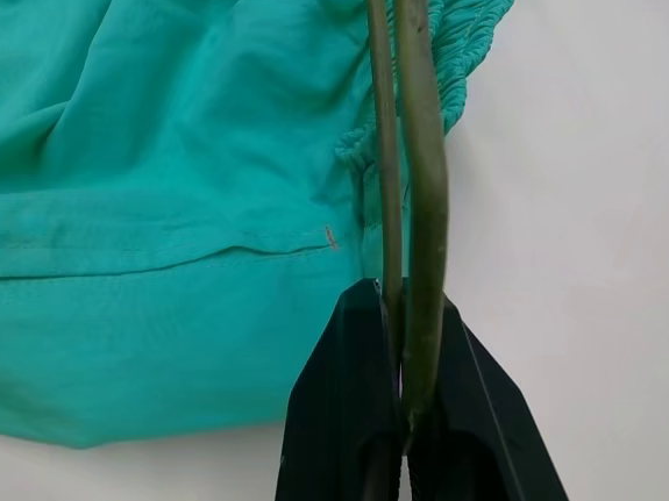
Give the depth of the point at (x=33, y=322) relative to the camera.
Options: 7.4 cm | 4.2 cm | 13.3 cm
13.3 cm
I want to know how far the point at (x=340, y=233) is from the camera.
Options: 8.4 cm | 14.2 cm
14.2 cm
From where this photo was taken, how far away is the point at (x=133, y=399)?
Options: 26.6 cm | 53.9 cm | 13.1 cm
13.1 cm
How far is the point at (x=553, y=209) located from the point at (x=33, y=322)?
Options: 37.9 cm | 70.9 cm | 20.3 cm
20.3 cm
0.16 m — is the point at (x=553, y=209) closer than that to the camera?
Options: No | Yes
No
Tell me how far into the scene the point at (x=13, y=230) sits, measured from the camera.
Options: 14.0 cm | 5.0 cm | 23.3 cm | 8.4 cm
14.0 cm
